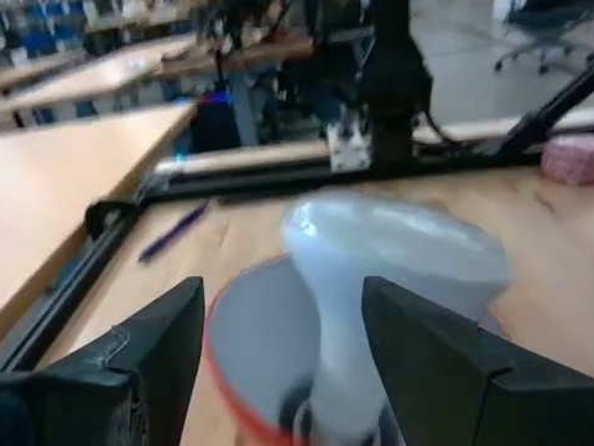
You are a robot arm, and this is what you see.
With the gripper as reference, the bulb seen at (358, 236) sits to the right.
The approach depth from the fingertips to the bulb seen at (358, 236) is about 2.0 centimeters.
